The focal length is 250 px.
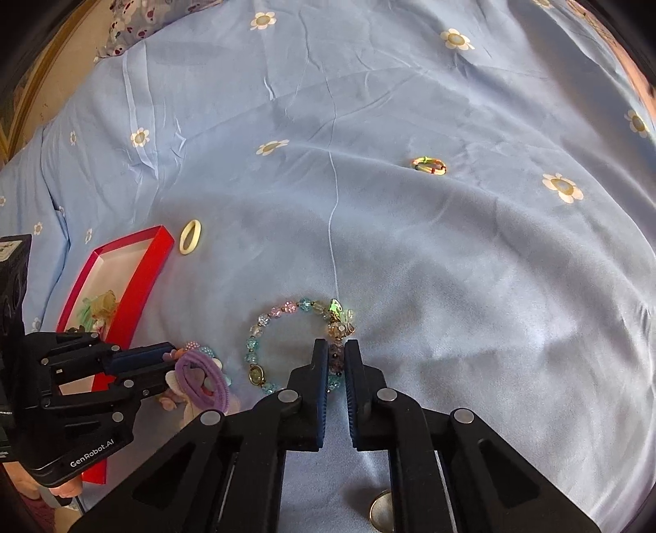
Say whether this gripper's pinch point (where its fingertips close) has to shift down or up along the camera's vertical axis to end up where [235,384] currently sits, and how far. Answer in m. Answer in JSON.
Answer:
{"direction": "down", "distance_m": 0.024}

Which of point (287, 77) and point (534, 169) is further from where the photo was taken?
point (287, 77)

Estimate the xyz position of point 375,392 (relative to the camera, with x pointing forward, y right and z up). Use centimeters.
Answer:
(8.2, 1.5, -3.9)

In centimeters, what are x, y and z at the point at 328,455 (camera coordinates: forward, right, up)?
(9.6, -0.2, -8.0)

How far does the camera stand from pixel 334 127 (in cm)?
27.0

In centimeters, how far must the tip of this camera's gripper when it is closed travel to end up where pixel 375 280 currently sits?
4.6

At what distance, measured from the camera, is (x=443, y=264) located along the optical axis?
0.431 ft

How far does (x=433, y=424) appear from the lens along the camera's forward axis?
2.60 inches

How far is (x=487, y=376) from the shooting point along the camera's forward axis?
0.315 feet

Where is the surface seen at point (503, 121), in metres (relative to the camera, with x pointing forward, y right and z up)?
(0.215, 0.214, 0.201)

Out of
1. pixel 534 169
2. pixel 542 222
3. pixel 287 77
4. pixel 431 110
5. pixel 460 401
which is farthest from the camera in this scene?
pixel 287 77

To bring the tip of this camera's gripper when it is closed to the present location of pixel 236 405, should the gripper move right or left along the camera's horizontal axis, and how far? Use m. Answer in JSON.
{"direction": "left", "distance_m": 0.056}

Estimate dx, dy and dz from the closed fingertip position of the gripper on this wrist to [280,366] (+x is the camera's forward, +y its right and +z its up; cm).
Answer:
(0.3, -3.0, -1.1)

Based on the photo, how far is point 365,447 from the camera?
2.58 inches

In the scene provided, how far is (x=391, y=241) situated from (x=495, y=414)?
0.371ft

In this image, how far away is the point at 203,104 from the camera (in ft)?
1.075

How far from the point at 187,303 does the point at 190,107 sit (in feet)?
1.307

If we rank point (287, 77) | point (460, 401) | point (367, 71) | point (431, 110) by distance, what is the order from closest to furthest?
point (460, 401) → point (431, 110) → point (367, 71) → point (287, 77)

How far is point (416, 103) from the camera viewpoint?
0.252 meters

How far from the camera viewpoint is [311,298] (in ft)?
0.494

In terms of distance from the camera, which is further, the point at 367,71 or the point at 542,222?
the point at 367,71

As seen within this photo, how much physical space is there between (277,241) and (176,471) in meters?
0.162

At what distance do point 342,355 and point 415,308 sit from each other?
1.76 inches

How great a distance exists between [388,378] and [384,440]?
0.048 meters

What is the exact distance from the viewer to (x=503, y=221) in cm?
12.6

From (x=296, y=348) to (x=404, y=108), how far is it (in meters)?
0.303

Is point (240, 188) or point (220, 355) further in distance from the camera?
point (240, 188)
